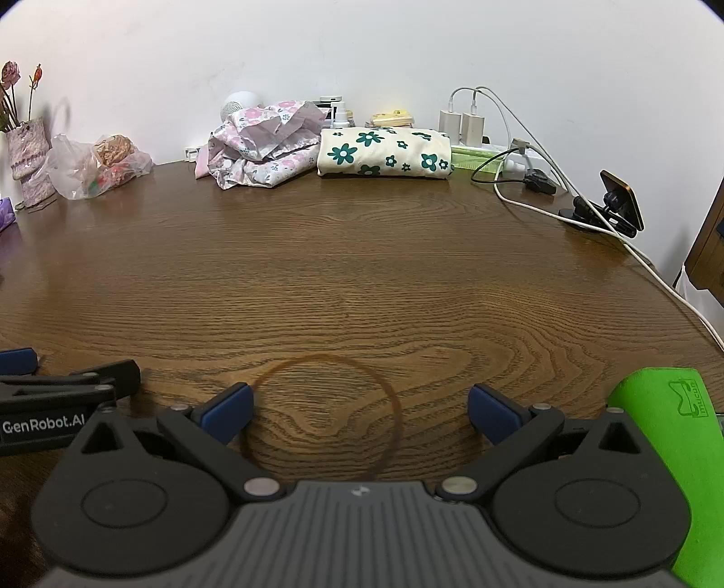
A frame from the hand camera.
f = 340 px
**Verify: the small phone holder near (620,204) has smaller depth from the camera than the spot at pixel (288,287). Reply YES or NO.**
NO

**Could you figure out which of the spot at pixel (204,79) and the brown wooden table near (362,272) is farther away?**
the spot at pixel (204,79)

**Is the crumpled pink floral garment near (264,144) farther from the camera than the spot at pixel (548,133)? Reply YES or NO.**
NO

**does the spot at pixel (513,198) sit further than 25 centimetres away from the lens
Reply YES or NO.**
YES

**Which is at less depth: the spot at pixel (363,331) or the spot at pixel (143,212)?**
the spot at pixel (363,331)

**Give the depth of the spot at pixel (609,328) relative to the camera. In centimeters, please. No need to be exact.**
20 centimetres

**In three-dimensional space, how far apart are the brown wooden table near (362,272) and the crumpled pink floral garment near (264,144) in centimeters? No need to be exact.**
27 centimetres

